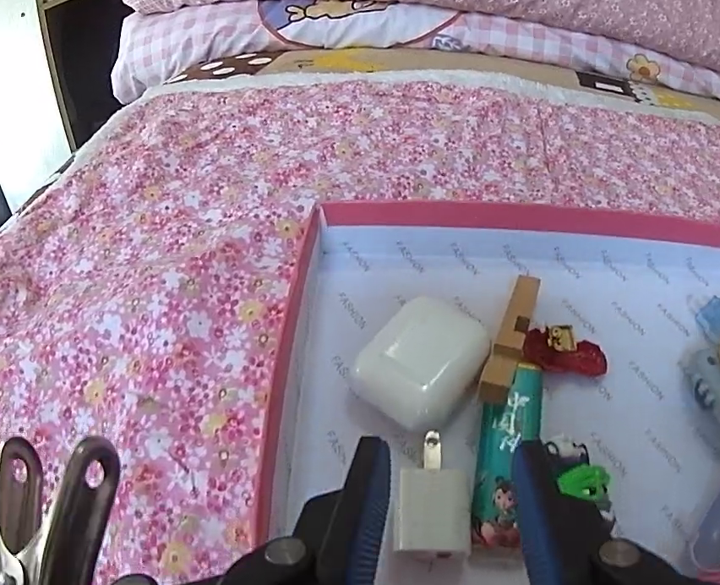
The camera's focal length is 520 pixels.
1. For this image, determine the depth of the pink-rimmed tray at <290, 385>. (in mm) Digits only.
200
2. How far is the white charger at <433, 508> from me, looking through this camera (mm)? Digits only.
155
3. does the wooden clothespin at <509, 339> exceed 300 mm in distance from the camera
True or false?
False
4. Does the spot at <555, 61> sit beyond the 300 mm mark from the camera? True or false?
True
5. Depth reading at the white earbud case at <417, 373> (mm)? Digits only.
192
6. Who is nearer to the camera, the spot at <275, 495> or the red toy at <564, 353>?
spot at <275, 495>
